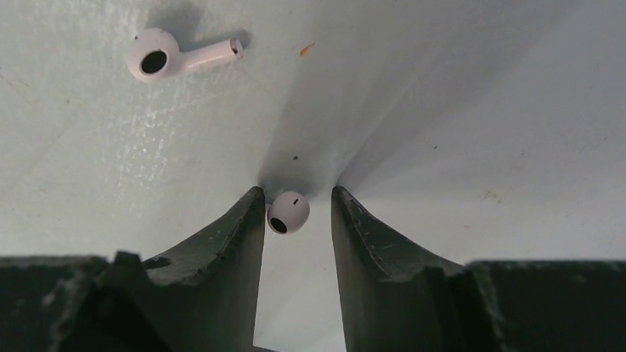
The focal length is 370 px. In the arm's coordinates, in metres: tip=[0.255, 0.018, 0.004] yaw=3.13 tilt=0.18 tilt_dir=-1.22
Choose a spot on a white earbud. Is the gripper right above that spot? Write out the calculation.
White earbud: at (288, 213)
Where the gripper would land: (295, 192)
Error right in the image: about -0.002 m
Error up in the image: about 0.001 m
Image right, in the arm's axes = (cos(yaw), sin(yaw)) = (cos(3.13), sin(3.13)) = (-1.000, 0.012)
Image up, in the arm's axes = (-sin(yaw), cos(yaw)) = (-0.012, -1.000)
Move = error right * image right + error up * image up = -0.002 * (-1.000, 0.012) + 0.001 * (-0.012, -1.000) = (0.002, -0.001) m
Goal = tip + move = (0.255, 0.018) + (0.002, -0.001) = (0.257, 0.017) m
Length of the move = sqrt(0.002^2 + (-0.001)^2) = 0.002 m
Lined up (within 0.02 m)? 0.002 < 0.02, so yes
